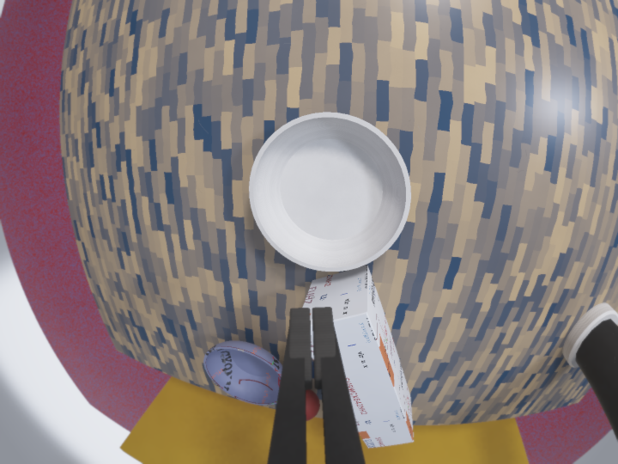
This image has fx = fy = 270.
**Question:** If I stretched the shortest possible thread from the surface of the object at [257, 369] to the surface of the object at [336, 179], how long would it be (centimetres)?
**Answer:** 10.8

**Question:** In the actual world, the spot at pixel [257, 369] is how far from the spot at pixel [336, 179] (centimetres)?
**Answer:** 23.4

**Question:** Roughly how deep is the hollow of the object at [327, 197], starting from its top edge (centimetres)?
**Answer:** 1.9

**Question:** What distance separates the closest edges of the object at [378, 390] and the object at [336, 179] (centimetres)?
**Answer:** 1.1

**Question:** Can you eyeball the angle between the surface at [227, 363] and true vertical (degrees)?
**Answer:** 52

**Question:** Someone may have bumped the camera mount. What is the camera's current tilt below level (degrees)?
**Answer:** 67

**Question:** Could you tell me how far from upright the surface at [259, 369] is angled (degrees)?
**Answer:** 90

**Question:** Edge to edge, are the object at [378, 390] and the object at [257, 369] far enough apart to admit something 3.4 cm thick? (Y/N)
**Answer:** Y

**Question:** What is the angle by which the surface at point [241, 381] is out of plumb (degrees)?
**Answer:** 45

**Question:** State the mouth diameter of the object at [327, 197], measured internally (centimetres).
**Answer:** 10.5

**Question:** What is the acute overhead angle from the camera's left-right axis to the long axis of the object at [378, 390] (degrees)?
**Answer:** 67

